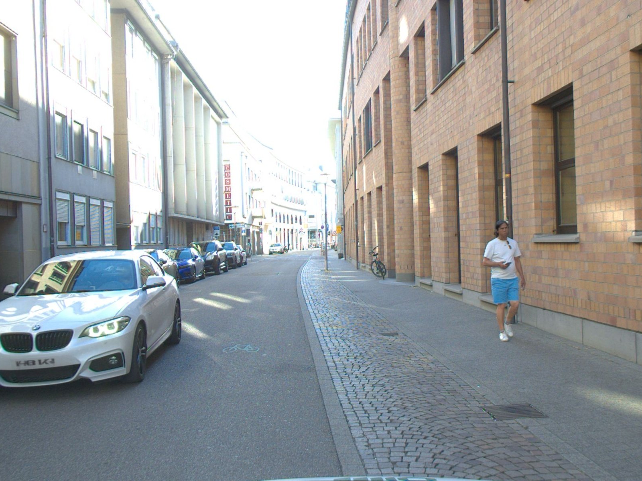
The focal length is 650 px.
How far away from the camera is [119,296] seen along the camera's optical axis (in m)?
7.67

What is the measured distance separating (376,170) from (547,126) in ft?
54.3

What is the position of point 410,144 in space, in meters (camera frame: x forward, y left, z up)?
(21.82, -3.05, 3.10)

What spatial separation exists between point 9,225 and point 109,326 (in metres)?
12.8

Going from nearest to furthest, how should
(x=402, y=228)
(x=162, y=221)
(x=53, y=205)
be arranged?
(x=53, y=205)
(x=402, y=228)
(x=162, y=221)

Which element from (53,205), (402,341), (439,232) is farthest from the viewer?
(53,205)

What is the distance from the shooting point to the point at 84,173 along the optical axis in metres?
23.1

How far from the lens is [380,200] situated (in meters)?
26.8

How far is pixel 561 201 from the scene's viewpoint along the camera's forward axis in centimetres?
1025

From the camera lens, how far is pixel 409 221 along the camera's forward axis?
21823 millimetres

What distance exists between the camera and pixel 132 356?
7041 mm

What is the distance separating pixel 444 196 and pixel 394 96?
270 inches

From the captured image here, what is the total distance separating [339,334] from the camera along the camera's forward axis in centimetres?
1078

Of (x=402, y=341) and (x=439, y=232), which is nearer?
(x=402, y=341)

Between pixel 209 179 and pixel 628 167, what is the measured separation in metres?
45.4

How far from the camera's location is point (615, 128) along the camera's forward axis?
25.7ft

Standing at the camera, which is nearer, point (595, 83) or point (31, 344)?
point (31, 344)

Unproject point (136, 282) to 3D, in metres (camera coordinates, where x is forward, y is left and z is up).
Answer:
(9.21, 2.58, -0.57)

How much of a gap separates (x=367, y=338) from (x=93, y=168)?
55.8 ft

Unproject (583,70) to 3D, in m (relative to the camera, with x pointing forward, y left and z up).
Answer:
(8.62, -3.56, 2.20)

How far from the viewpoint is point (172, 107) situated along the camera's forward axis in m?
40.1

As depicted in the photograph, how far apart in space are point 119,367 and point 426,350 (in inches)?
168

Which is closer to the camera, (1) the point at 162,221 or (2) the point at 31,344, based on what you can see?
(2) the point at 31,344
